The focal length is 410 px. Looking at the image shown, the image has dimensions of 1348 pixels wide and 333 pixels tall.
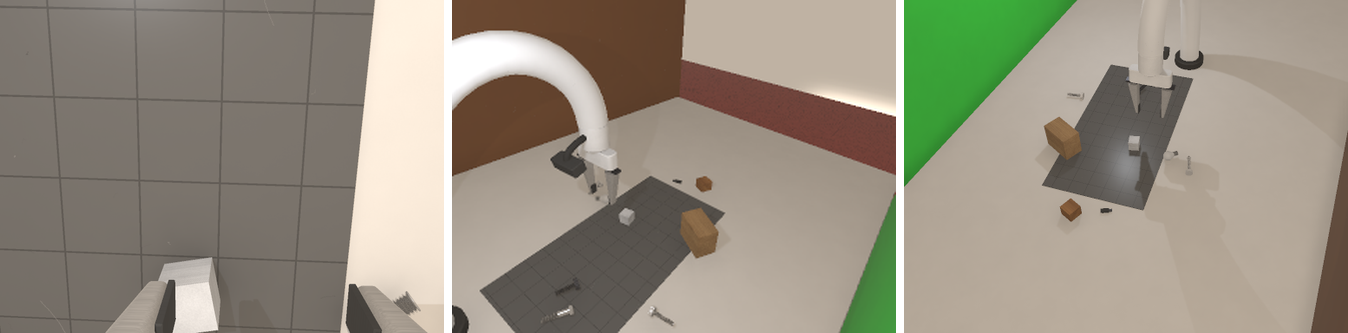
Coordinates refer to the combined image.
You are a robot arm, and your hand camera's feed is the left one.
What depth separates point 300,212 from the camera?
0.220m

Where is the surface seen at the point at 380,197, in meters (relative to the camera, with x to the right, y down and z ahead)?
(0.084, 0.016, 0.218)

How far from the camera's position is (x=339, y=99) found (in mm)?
205

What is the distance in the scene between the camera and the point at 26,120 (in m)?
0.214

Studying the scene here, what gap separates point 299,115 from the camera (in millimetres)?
208

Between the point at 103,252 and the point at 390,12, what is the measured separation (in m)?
0.192

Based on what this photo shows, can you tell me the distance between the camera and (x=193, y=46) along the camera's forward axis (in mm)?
202

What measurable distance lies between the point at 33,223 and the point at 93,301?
0.183ft

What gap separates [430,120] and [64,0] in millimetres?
189

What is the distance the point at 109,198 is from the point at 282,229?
9.4 centimetres

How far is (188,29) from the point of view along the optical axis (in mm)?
200

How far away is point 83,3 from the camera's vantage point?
200 millimetres

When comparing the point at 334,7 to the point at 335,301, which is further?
the point at 335,301

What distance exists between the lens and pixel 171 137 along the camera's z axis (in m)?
0.213

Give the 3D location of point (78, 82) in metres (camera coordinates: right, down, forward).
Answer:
(-0.072, -0.042, 0.209)

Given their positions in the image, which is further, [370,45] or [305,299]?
[305,299]

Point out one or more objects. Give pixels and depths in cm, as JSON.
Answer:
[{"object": "block", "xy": [194, 295], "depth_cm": 20.4}]
